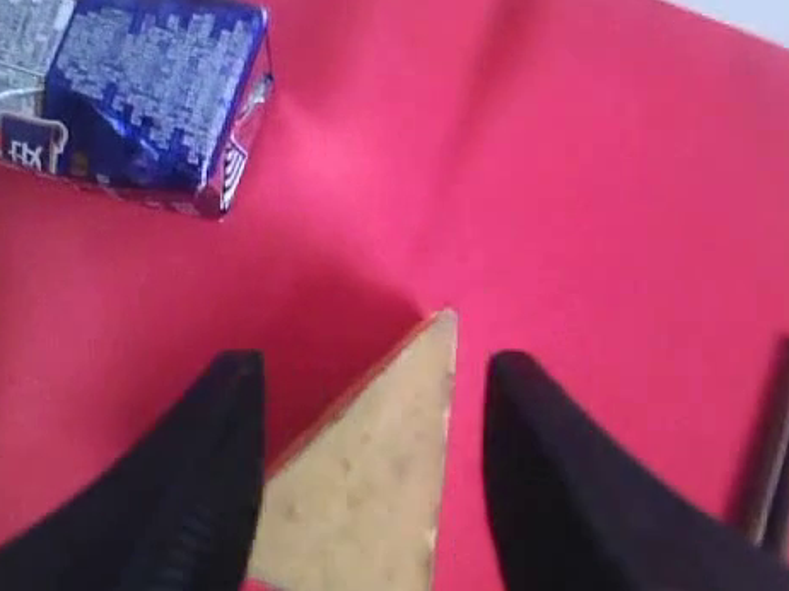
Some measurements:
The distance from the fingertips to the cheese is 63mm.
